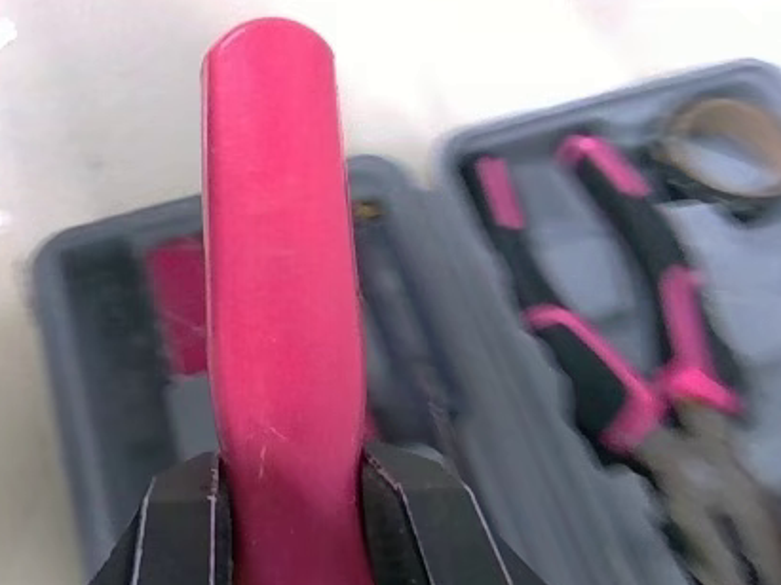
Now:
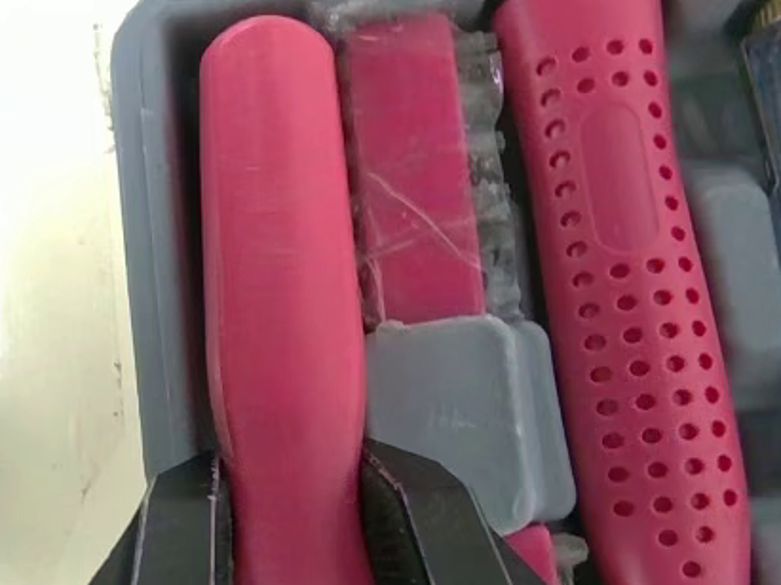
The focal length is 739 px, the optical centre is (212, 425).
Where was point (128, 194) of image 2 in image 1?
[41, 334]
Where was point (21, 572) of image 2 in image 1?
out of view
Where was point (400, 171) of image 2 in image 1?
[174, 308]
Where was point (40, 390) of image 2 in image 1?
out of view
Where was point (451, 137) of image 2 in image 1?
[196, 291]
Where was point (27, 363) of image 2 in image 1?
out of view
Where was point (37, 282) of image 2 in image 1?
out of view
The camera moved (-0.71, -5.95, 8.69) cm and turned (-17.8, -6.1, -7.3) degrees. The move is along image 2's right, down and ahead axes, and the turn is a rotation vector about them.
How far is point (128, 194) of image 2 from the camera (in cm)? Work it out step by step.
Match in image 1: (41, 334)
Lens distortion: small
Without the rotation = (41, 334) rotated by (17.8, 6.1, 7.3) degrees = (140, 69)
Disparity in y = 69 − 194 = -125 px
Pixels from centre = 69 − 425 = -356 px
Depth = (focal length × move down − pixels from centre × move ahead) ÷ disparity = (739 × (-5.95) − (-356) × 8.69) ÷ (-125) = (-4397.05 − (-3093.64)) ÷ (-125) = -1303.41 ÷ (-125) = 10.4 cm
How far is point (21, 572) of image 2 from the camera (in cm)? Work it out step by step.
Match in image 1: out of view, so can't triangulate
Depth by eye ≈ 12.7 cm
